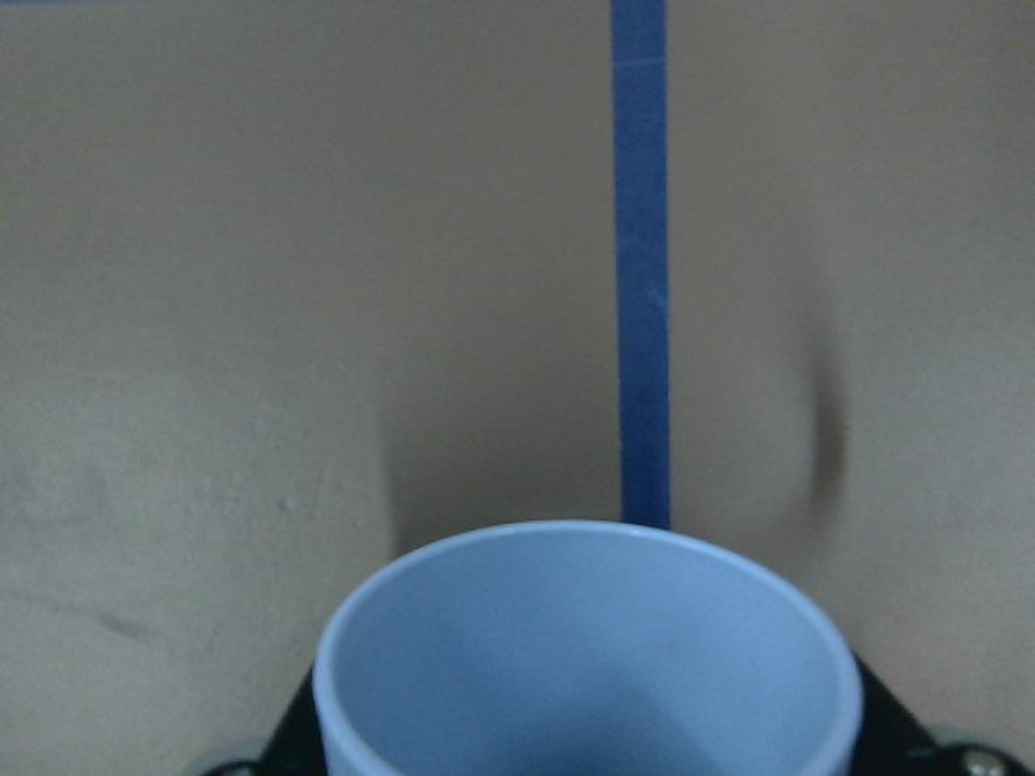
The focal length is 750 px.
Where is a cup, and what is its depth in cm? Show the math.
Location: (552, 647)
Edge pixels: (319, 648), (846, 648)
Span in pixels = 846 - 319 = 527 px
Real span: about 9.6 cm
Distance = focal length * real span / span in pixels = 750 * 9.6 / 527 = 13.7 cm
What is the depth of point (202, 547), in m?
0.152
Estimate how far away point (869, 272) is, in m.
0.147
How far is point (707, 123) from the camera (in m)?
0.141
